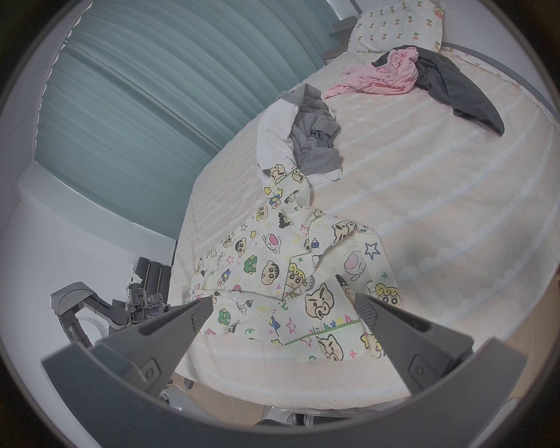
Q: The spot at 360,186 vs the spot at 287,322, which is nearer the lens? Answer in a sentence.
A: In the depth comparison of the spot at 360,186 and the spot at 287,322, the closer one is the spot at 287,322.
Q: depth from camera for the spot at 355,185
Answer in a sentence.
A: From the lens, the spot at 355,185 is about 27.4 cm away.
Q: dist the spot at 222,109 to the spot at 355,185? Answer in a sentence.
A: distance from the spot at 222,109 to the spot at 355,185 is roughly 136.9 cm
Q: Let me know the depth of the spot at 406,238. Tell me briefly.
A: The spot at 406,238 is at a depth of 18.2 cm.
Q: When you look at this picture and think about how far things are from the camera, which would you say is nearer, the spot at 195,178 or the spot at 222,109? Answer in a sentence.
A: In the comparison between the spot at 195,178 and the spot at 222,109, the closer to the camera is the spot at 222,109.
Q: Tell me how far it is between the spot at 159,186 and the spot at 406,238. Answer in a sentence.
A: The spot at 159,186 and the spot at 406,238 are 207.2 cm apart.
